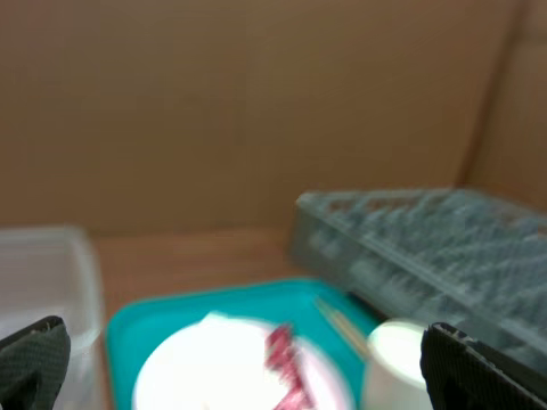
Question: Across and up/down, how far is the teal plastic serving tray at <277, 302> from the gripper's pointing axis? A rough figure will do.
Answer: Right 4 cm; down 26 cm.

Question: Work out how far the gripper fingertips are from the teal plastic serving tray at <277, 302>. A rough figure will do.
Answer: Around 41 cm.

